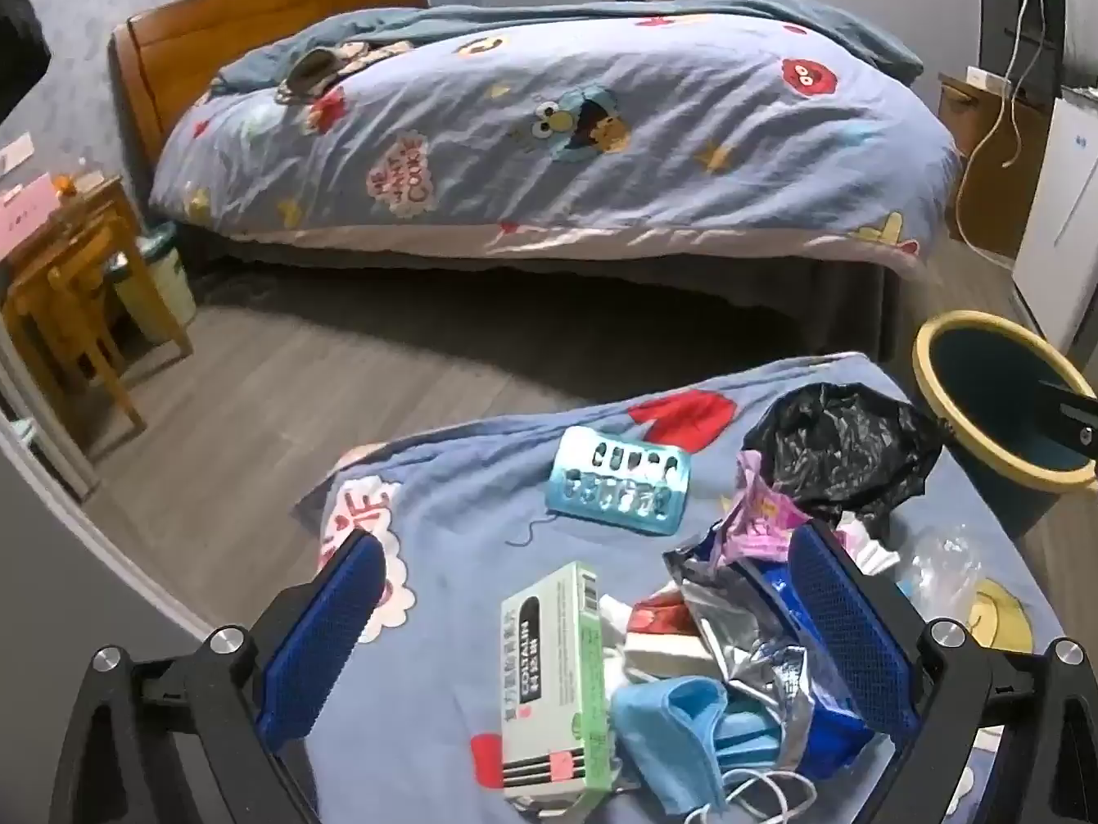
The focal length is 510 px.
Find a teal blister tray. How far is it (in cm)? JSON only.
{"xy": [604, 479], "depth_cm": 36.2}
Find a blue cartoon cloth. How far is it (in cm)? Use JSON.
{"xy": [404, 738], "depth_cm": 23.0}
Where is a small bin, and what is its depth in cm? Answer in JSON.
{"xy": [978, 364], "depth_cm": 48.5}
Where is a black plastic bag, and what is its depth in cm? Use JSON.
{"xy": [841, 450], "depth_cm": 32.5}
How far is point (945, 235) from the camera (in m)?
1.25
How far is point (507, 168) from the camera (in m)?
0.70
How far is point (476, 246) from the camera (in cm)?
77.1
